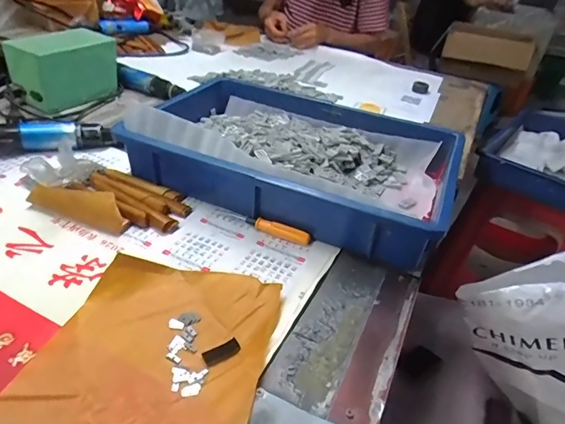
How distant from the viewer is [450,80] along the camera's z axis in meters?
1.136

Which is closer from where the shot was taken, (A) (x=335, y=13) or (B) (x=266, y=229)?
(B) (x=266, y=229)

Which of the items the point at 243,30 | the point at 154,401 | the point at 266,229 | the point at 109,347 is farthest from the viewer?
the point at 243,30

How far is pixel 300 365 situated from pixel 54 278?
26.4 centimetres

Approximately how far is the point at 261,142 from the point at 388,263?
0.235 metres

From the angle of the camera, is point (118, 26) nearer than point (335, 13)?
Yes

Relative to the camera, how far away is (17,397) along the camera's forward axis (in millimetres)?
308

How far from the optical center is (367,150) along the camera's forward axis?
662mm

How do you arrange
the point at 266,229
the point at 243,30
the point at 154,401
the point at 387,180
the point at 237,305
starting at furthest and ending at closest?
the point at 243,30
the point at 387,180
the point at 266,229
the point at 237,305
the point at 154,401

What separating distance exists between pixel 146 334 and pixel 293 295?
146 millimetres

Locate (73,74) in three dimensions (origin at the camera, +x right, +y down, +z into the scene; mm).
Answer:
(-375, -247, 755)

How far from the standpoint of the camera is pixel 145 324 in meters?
0.391

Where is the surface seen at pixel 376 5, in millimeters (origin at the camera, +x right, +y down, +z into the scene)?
(326, -714, 1456)

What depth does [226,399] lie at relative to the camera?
0.329 m

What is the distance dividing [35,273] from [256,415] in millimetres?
278

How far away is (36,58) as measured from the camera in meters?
0.687

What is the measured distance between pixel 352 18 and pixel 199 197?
1.160m

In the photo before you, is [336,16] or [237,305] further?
[336,16]

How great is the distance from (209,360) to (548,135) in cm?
120.5

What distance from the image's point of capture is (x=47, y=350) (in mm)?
345

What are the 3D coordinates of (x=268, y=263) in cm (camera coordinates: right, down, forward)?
(-1.6, 5.8, 47.5)

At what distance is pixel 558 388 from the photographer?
0.701m

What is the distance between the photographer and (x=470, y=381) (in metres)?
0.996
